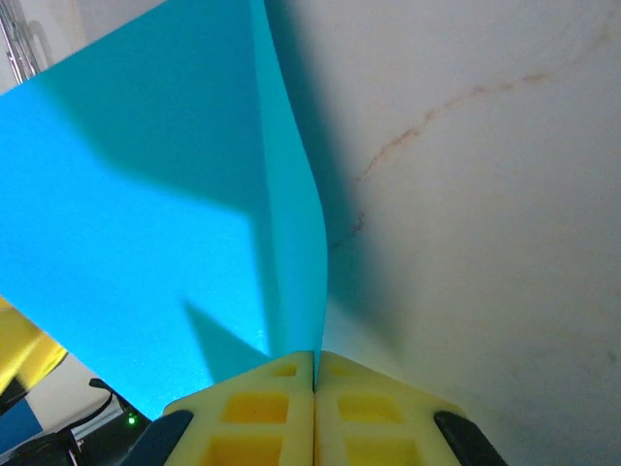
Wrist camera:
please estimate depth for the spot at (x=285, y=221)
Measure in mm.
Approximately 91 millimetres.
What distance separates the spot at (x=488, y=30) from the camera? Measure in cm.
Around 5 centimetres.
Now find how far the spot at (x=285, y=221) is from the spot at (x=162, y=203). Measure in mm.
Somewhere around 40 millimetres.
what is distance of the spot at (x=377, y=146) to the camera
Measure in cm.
That's 7 centimetres.
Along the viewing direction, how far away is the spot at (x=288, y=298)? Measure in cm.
Somewhere near 10 centimetres.
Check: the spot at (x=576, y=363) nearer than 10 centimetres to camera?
Yep
